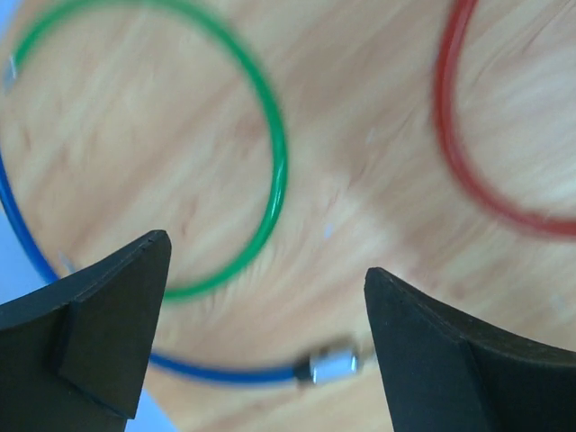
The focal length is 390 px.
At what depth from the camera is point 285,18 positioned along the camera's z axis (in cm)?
29.4

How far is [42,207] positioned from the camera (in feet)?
1.321

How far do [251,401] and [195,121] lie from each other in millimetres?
281

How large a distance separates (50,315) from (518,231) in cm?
30.1

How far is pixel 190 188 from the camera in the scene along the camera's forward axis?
1.149 feet

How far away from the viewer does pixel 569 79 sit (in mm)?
259

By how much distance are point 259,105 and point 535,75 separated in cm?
19.2

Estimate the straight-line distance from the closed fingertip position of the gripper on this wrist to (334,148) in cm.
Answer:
18.1

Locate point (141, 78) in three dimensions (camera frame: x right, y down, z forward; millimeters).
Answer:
(-130, -122, 336)

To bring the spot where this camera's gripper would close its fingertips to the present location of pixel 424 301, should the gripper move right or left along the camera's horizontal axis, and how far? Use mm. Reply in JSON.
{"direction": "right", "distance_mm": 47}

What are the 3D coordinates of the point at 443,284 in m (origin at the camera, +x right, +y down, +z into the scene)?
(0.121, 0.054, 0.312)

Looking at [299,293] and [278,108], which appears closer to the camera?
[278,108]

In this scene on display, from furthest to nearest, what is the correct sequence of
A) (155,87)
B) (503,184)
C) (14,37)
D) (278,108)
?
(14,37)
(155,87)
(278,108)
(503,184)

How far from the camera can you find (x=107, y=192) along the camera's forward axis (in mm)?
376

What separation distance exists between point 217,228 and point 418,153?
181mm

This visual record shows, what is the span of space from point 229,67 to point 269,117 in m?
0.053

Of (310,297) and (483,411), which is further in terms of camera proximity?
(310,297)

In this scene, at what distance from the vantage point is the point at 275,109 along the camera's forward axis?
313 mm

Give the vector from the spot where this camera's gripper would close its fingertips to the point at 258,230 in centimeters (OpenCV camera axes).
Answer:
(-1.6, -0.7, 19.4)

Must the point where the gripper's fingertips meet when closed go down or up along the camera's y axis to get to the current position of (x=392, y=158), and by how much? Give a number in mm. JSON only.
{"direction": "up", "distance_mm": 63}

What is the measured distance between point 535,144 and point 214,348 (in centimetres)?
32.4

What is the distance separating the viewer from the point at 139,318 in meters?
0.134

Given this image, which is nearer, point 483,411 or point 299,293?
point 483,411

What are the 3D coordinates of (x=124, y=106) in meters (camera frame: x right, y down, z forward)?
(-0.150, -0.100, 0.347)

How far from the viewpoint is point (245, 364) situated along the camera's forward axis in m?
0.383

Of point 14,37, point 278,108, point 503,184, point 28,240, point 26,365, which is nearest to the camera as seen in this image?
point 26,365

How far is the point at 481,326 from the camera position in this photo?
9.3 centimetres
